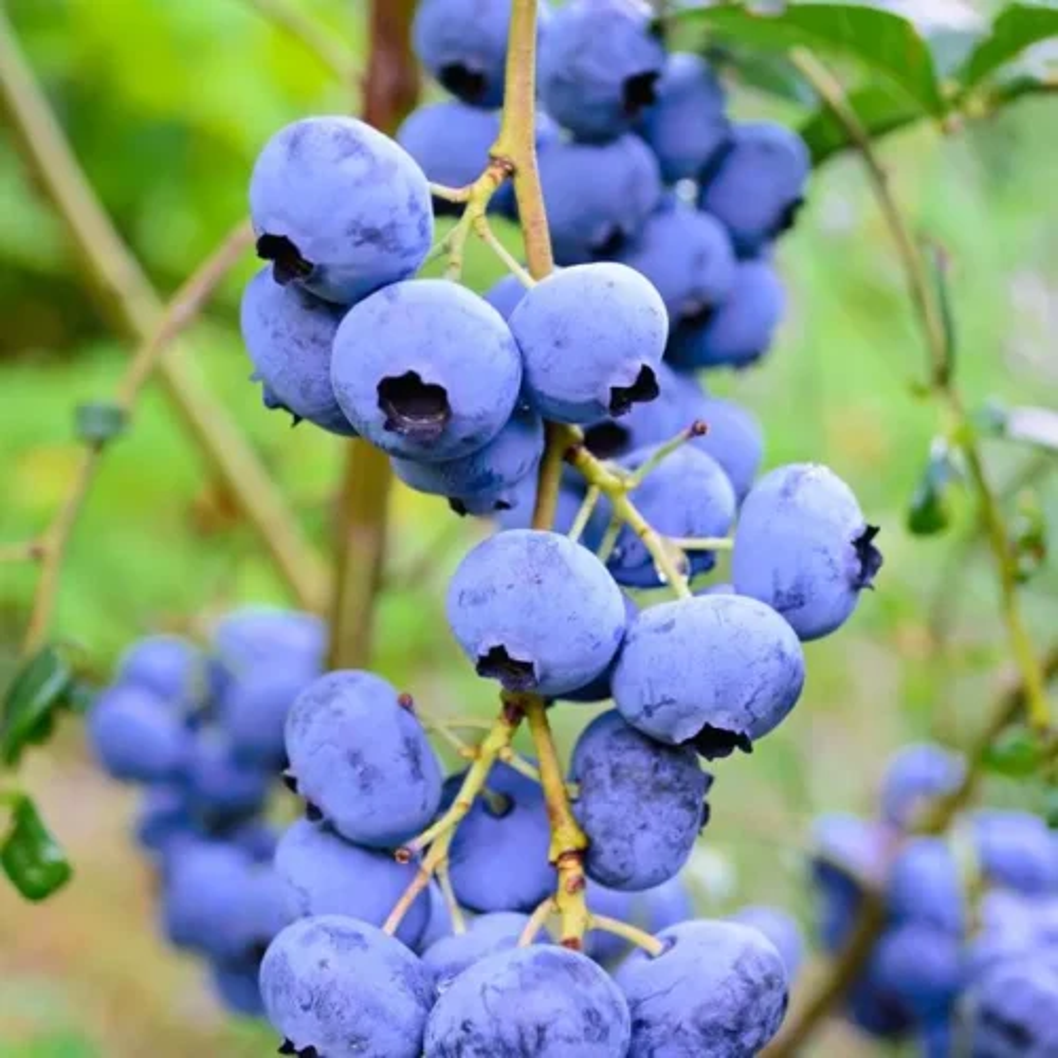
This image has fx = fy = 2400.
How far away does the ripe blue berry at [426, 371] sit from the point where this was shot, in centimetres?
19.4 cm
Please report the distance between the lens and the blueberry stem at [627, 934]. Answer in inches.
8.0 in
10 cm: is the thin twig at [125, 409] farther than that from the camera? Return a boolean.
True
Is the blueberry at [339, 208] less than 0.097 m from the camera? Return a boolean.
False
